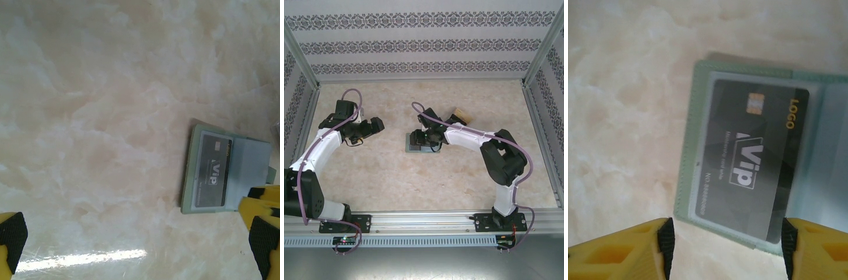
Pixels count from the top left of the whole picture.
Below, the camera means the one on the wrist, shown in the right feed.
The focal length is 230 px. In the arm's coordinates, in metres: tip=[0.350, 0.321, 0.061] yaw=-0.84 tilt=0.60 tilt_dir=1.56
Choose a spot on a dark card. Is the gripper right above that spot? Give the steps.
Dark card: at (753, 164)
Where the gripper would land: (759, 202)
Gap right in the picture ≈ -0.003 m
Gap up in the picture ≈ 0.022 m
Picture right, in the arm's axes = (cos(yaw), sin(yaw)) = (cos(-0.84), sin(-0.84)) = (0.667, -0.745)
Picture up, in the arm's axes = (-sin(yaw), cos(yaw)) = (0.745, 0.667)
Move = gap right × picture right + gap up × picture up = -0.003 × (0.667, -0.745) + 0.022 × (0.745, 0.667) = (0.014, 0.017) m
Goal = tip + move = (0.350, 0.321) + (0.014, 0.017) = (0.364, 0.338) m
Distance to move = √(0.014² + 0.017²) = 0.022 m
Lined up (within 0.02 m)? 0.022 ≥ 0.02, so no
